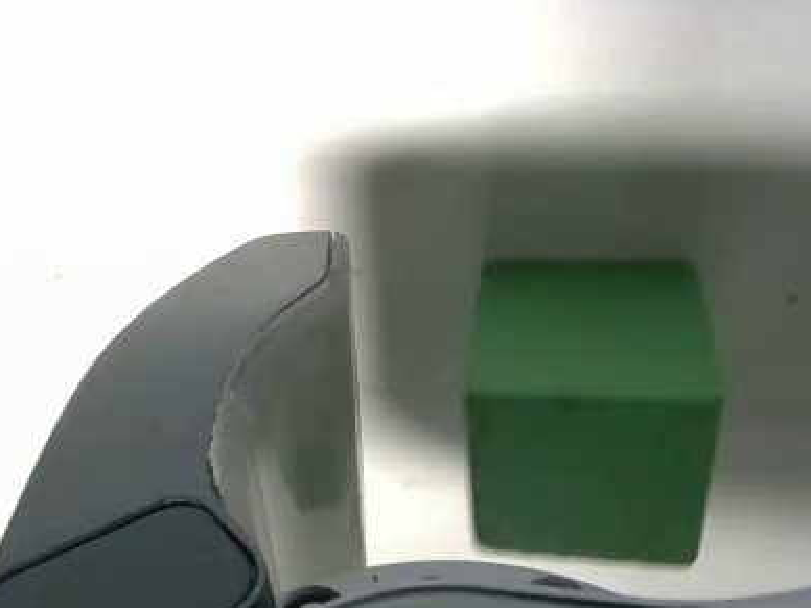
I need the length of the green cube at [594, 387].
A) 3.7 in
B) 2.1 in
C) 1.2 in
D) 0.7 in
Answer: B
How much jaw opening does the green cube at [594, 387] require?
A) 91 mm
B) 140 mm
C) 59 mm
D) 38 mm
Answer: D
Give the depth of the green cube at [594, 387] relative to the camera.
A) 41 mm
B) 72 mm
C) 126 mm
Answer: C
